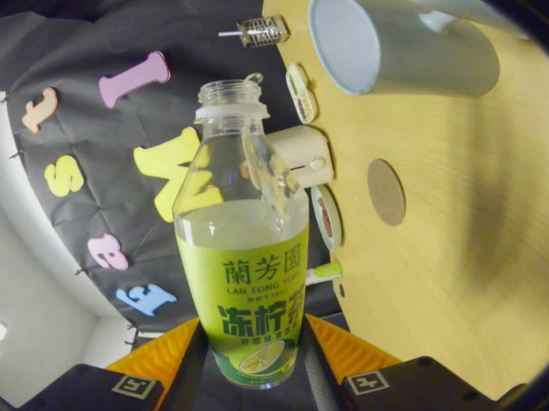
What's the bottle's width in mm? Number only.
51
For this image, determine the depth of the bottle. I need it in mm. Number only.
86
